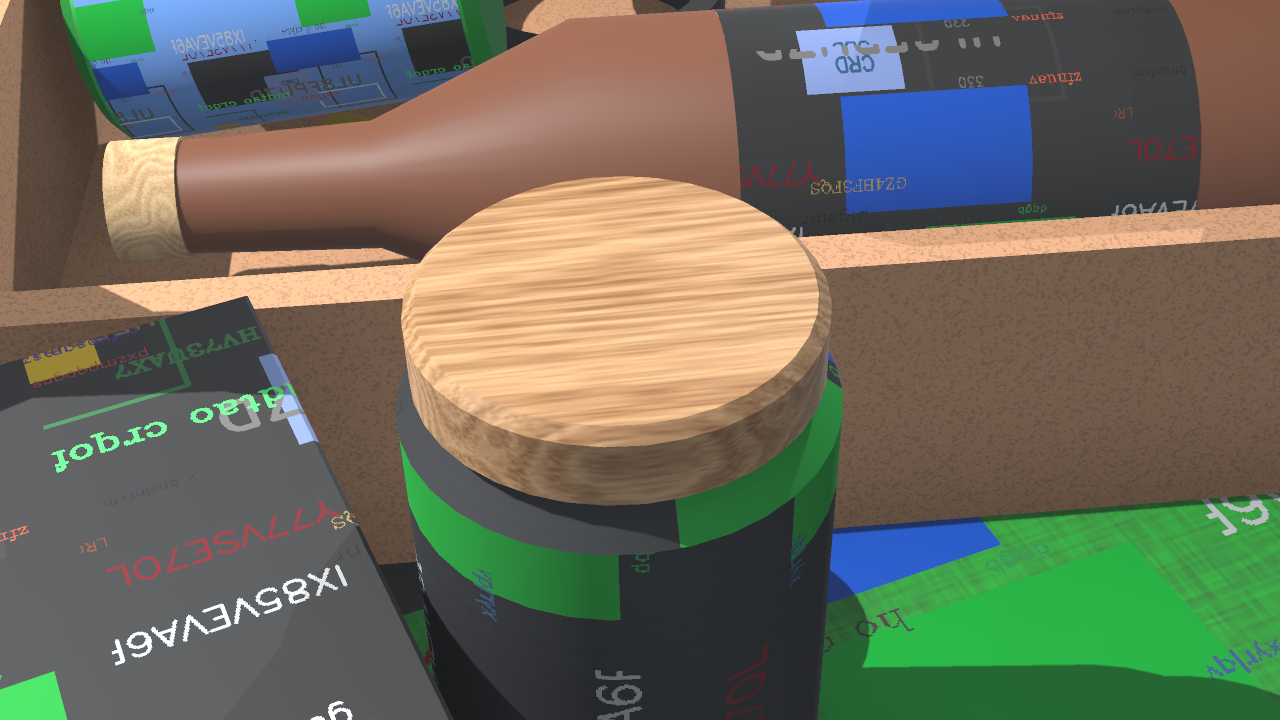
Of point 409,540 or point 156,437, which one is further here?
point 409,540

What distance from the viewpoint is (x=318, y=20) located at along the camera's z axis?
449 mm

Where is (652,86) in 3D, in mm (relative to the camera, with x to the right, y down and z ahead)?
(3, -64, 397)

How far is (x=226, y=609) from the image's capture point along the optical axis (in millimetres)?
256

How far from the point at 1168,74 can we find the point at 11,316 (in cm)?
26.4

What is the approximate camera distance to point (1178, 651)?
361mm

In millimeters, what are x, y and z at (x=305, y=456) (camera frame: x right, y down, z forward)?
(-55, 16, 281)

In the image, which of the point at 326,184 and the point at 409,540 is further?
the point at 326,184

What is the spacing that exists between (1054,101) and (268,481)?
0.708ft

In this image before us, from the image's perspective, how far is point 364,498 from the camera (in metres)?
0.370

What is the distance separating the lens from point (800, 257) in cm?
25.5

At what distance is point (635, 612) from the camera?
0.245 metres

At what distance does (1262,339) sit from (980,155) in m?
0.077

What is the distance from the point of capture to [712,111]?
1.297ft

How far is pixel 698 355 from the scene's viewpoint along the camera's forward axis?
9.38 inches

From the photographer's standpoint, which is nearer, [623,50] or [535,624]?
[535,624]

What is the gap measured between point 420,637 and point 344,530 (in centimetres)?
10.4
